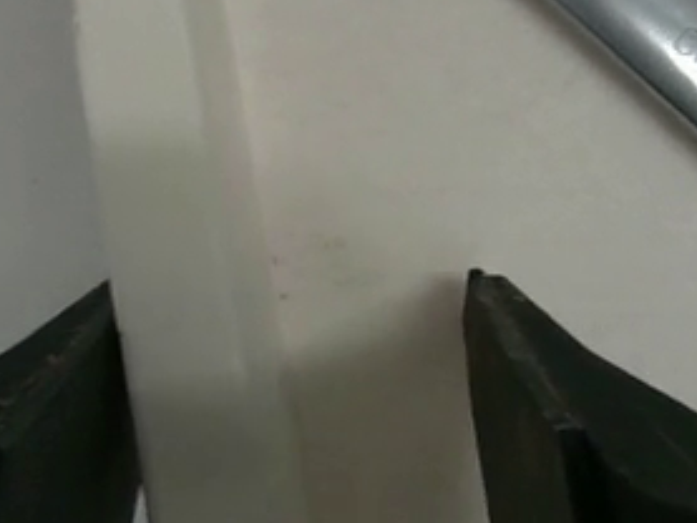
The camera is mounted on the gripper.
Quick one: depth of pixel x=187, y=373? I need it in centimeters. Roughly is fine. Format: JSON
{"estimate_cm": 12}

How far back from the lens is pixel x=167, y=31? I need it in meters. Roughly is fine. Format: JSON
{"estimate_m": 0.13}

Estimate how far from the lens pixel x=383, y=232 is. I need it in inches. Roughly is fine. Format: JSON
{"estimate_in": 6}

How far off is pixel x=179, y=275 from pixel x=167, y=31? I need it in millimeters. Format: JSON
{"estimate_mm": 33}

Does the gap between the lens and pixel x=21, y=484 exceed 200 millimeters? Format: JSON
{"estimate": false}

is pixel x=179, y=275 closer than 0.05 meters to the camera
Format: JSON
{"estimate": false}

